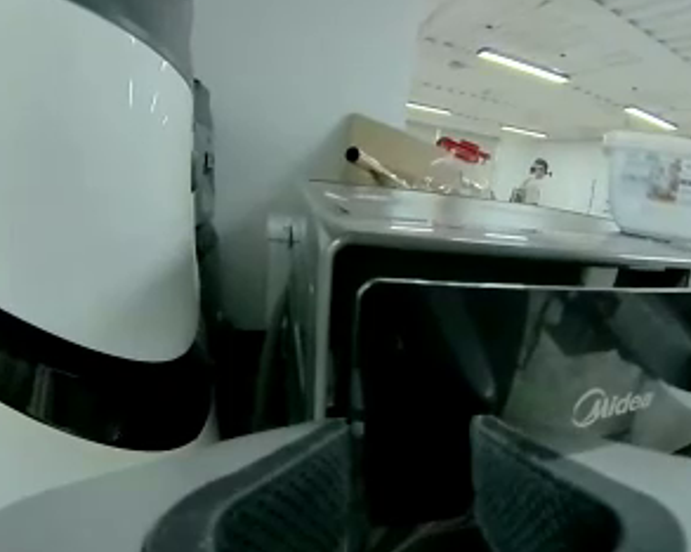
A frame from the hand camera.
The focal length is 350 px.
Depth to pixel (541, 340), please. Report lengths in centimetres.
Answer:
10.8
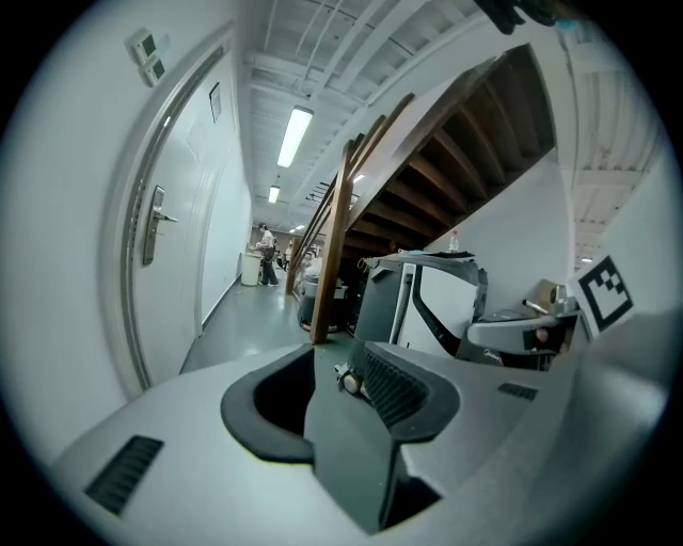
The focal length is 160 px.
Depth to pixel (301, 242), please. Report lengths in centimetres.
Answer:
296.2
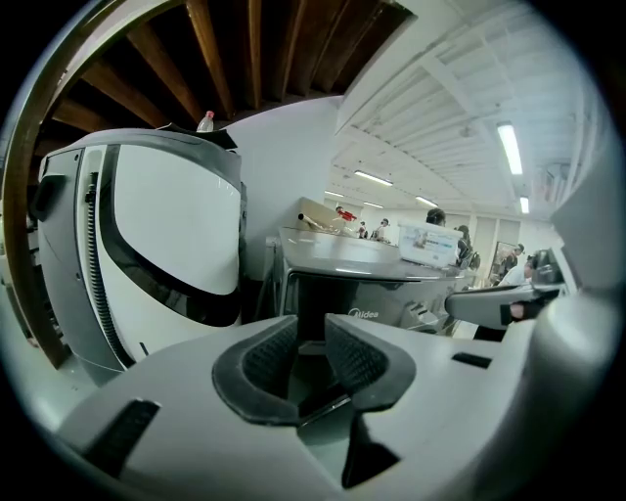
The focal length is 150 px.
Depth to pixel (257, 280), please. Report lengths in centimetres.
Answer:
161.6
